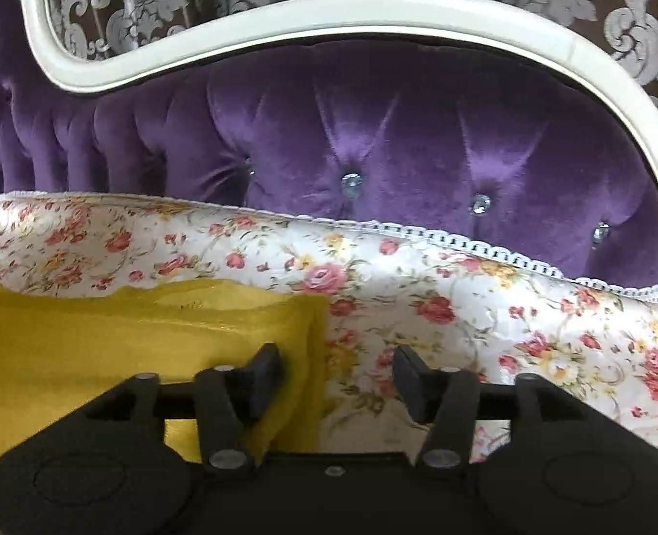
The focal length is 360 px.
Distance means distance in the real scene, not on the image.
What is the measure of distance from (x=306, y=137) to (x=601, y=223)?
0.227 meters

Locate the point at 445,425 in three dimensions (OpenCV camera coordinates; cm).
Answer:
(2.3, 3.2, 6.6)

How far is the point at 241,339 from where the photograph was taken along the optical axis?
15.2 cm

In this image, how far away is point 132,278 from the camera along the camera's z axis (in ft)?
0.752

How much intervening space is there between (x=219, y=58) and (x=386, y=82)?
0.152 meters

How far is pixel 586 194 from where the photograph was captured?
0.203 meters

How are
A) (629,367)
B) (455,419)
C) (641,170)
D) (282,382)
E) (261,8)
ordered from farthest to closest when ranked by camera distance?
(261,8) > (641,170) > (629,367) > (282,382) > (455,419)

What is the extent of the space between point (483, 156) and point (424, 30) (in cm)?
10.1

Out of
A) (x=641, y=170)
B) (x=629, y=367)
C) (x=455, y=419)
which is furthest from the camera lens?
(x=641, y=170)

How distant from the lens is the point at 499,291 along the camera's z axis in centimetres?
20.2

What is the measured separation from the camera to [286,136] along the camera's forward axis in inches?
10.00

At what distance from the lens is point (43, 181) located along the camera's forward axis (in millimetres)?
382

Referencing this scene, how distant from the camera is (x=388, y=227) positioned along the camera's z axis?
24.4 cm

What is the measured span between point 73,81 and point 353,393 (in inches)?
19.49

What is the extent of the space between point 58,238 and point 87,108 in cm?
17.5

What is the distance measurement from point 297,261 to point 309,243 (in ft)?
0.048

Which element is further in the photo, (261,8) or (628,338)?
(261,8)

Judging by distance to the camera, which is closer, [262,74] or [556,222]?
[556,222]

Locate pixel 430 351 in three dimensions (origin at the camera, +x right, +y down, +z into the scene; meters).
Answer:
(0.049, 0.040, 0.168)

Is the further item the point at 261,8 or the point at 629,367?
the point at 261,8

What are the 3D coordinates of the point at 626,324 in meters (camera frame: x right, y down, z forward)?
(0.206, 0.039, 0.186)

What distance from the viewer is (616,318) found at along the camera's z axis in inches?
7.46

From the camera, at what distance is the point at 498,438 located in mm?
130
